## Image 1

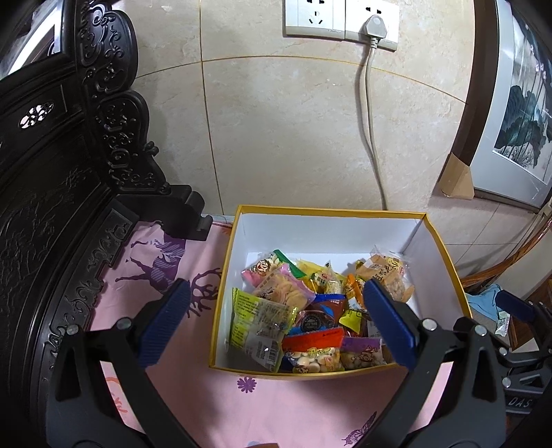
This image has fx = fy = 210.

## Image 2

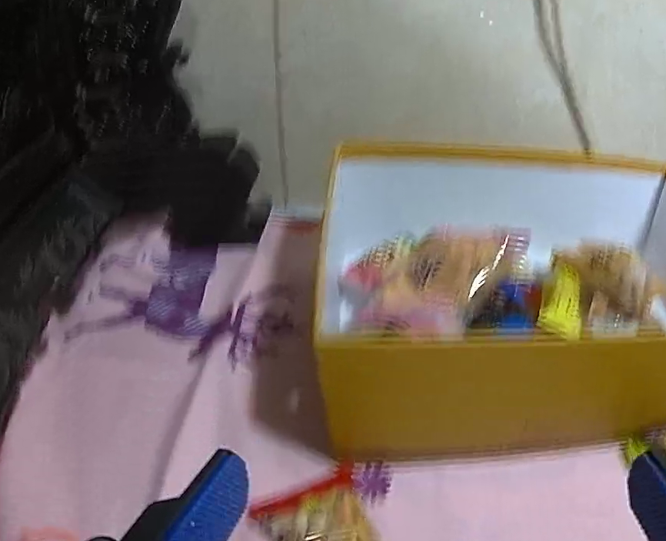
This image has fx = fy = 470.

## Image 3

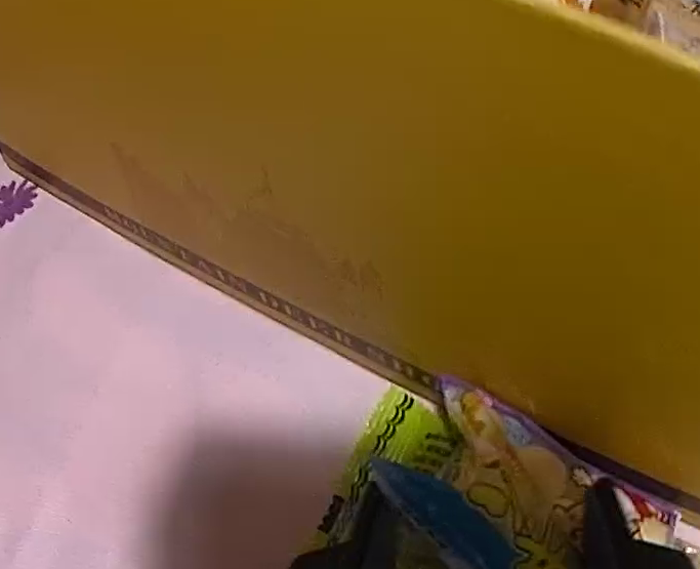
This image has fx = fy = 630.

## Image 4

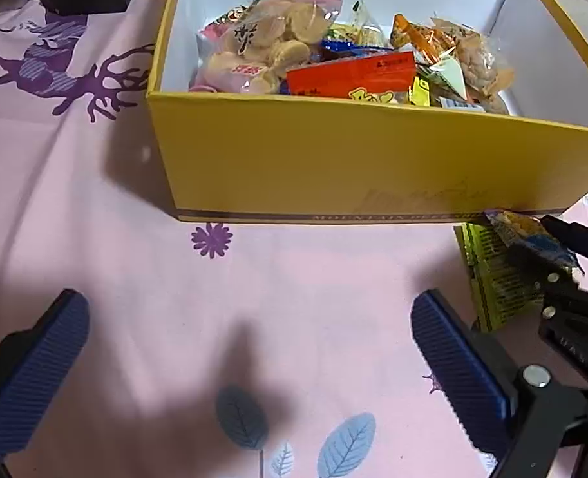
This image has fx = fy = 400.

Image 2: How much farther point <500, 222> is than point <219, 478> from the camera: 0.32 m.
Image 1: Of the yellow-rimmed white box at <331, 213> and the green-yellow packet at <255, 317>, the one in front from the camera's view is the green-yellow packet.
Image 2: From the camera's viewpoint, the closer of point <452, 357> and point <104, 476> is point <452, 357>.
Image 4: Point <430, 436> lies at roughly 0.22 m from the camera.
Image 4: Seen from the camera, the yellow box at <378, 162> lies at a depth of 0.20 m.
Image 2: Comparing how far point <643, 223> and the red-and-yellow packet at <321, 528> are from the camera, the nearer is the red-and-yellow packet at <321, 528>.
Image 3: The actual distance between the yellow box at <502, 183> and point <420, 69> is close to 0.02 m.
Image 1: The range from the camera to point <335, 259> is 0.38 m.
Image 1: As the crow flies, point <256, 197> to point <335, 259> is 0.20 m.
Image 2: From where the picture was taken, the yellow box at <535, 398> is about 0.23 m away.
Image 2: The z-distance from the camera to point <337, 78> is 0.46 m.
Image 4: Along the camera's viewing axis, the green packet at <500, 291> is 0.25 m out.
